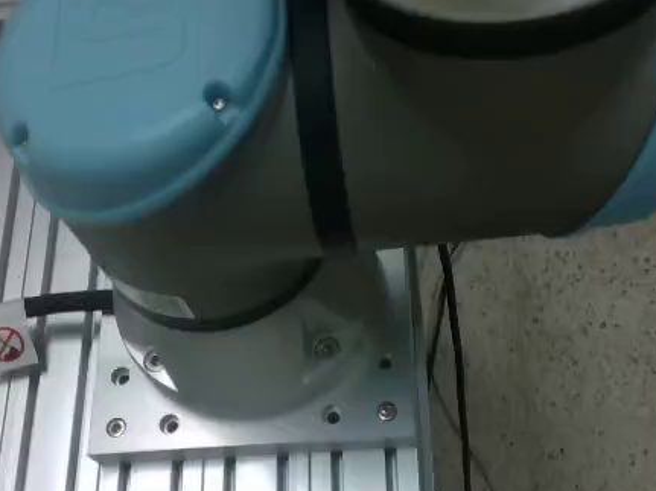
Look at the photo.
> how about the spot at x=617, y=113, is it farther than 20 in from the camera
no
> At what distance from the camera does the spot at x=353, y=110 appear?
Estimated at 32.1 cm.
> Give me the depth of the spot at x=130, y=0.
About 33.1 cm from the camera.
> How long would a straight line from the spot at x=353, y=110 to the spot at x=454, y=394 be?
Best guess: 109.0 cm.
